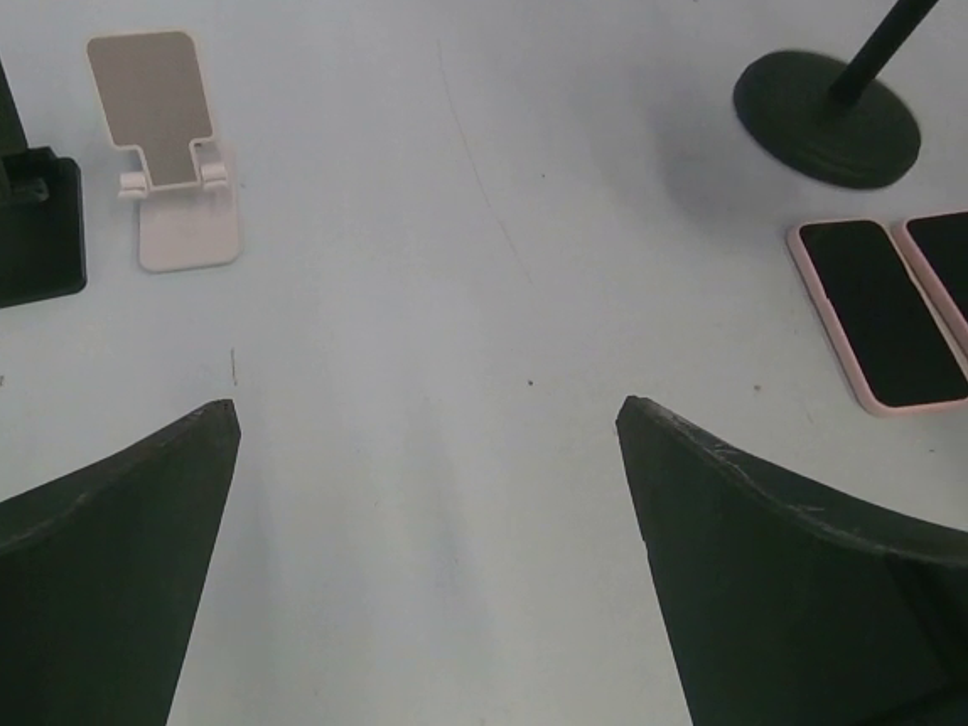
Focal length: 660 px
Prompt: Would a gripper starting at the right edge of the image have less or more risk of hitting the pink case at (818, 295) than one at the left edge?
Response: more

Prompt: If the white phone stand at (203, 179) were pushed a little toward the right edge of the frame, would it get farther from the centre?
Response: no

